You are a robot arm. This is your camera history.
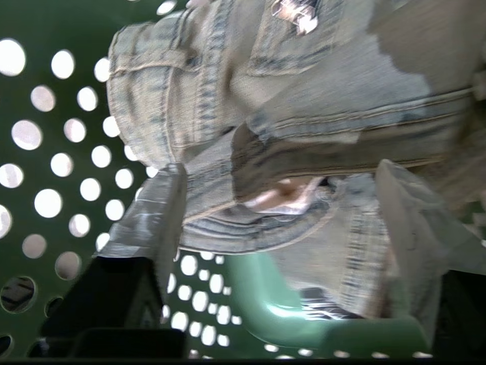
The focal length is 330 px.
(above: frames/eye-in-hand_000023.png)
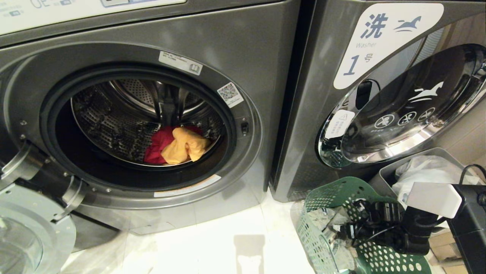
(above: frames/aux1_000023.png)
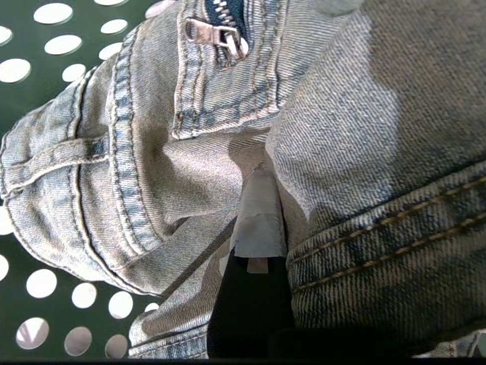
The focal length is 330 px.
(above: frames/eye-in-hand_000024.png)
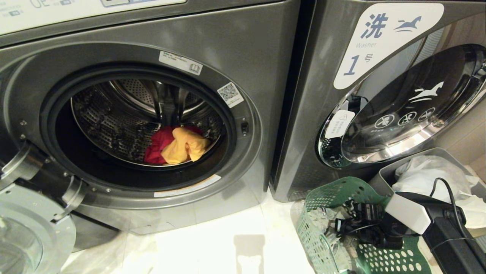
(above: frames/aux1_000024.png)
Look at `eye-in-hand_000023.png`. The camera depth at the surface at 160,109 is 7.9 inches.
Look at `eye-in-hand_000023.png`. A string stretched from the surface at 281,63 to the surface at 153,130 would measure 3.5 inches.
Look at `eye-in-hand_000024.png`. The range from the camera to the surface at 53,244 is 6.0 inches.
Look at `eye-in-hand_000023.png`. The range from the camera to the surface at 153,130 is 8.1 inches.
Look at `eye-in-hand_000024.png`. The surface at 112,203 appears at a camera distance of 5.4 inches.
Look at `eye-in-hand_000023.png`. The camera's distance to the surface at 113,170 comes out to 9.0 inches.
